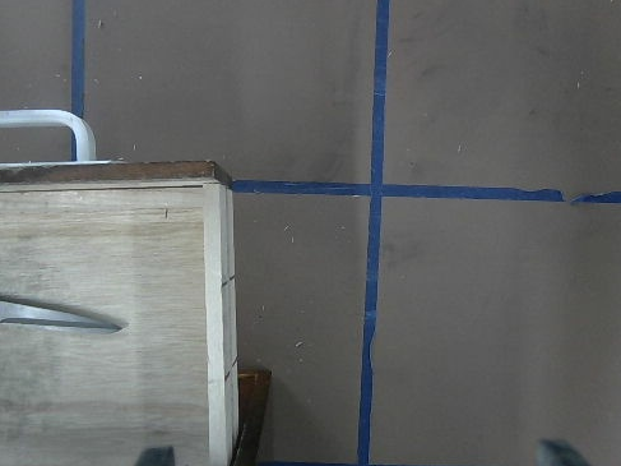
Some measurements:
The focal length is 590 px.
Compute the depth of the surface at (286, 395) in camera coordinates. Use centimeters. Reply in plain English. The camera sees the surface at (286, 395) at a depth of 50 cm.
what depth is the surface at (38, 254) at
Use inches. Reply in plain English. The surface at (38, 254) is at a depth of 14 in.
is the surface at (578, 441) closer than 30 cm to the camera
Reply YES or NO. NO.
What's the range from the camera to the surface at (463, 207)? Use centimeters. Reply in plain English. The distance between the lens and the surface at (463, 207) is 49 cm.
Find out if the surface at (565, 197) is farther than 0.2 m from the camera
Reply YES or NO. YES.
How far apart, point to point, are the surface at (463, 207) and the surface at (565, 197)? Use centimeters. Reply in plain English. The actual distance between the surface at (463, 207) and the surface at (565, 197) is close to 8 cm.
